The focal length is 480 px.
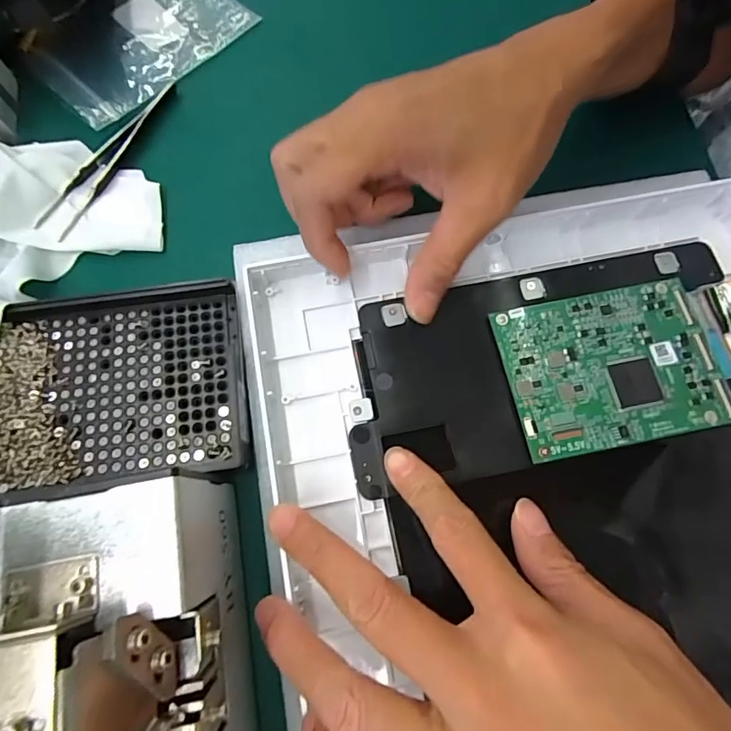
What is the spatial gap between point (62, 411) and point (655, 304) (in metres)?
0.28

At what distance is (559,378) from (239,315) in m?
0.15

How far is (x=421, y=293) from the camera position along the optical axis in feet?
0.71

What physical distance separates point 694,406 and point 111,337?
268 mm

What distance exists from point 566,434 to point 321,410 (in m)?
0.11

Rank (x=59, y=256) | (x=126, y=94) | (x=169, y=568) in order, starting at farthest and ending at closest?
(x=126, y=94) → (x=59, y=256) → (x=169, y=568)

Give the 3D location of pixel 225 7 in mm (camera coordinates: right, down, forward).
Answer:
(-93, -236, 300)

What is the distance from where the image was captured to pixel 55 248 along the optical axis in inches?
9.74

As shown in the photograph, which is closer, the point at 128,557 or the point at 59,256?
the point at 128,557

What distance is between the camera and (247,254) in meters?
0.25

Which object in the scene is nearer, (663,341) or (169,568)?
(169,568)

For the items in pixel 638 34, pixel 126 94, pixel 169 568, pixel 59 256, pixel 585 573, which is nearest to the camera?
pixel 169 568

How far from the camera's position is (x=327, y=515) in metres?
0.21

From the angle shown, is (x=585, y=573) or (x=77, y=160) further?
(x=77, y=160)

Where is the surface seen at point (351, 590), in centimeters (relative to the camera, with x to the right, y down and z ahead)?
(-0.5, 7.4, 16.3)

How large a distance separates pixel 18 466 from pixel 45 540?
0.09 m

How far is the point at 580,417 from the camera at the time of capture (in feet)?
0.71

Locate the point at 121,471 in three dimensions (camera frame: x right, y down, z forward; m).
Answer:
(-0.107, 0.046, 0.210)

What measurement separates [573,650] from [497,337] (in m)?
0.12

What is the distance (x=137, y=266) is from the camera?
0.25 m

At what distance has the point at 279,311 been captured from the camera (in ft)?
0.77

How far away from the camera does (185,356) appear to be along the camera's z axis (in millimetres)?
225

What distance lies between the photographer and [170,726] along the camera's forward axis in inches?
5.24
